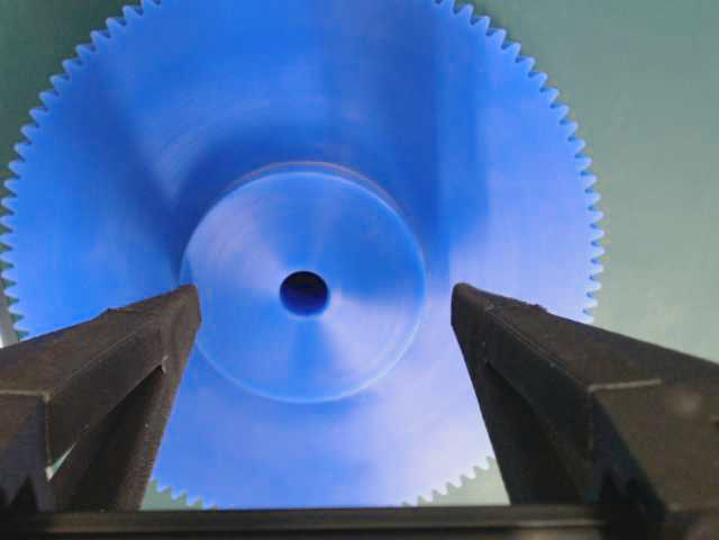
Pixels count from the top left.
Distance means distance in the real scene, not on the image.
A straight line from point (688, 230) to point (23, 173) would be eighteen centimetres long.
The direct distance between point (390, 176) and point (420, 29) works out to four centimetres.
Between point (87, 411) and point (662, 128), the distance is seventeen centimetres.
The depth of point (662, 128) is twenty centimetres.
